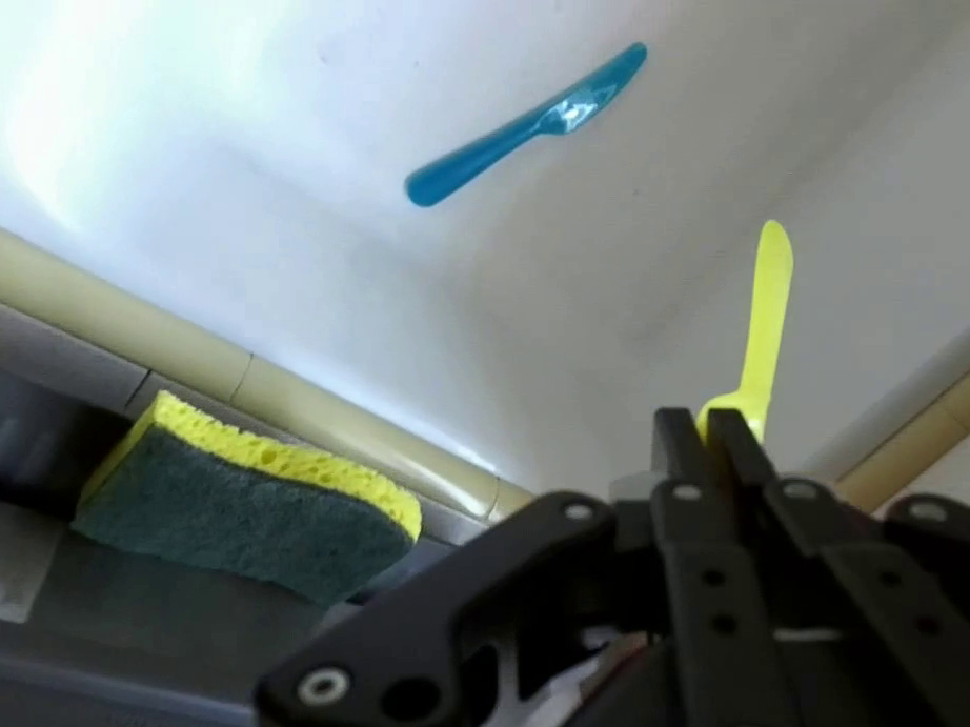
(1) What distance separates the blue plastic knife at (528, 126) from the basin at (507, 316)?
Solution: 5.3 in
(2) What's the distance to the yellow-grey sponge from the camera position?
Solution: 11.8 in
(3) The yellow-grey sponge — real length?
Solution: 4.6 in
